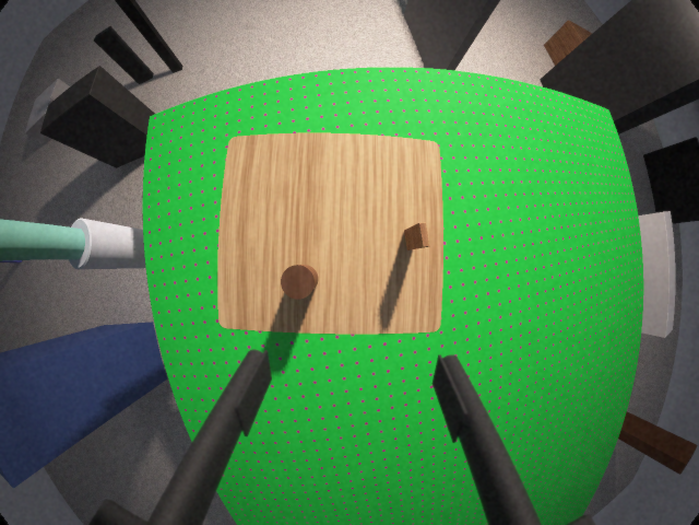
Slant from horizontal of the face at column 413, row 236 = 90°
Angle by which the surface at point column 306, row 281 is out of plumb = 90°
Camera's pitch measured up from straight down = 3°
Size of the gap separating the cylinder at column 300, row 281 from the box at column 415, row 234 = 4.7 in
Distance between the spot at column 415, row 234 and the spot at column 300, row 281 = 5.4 in
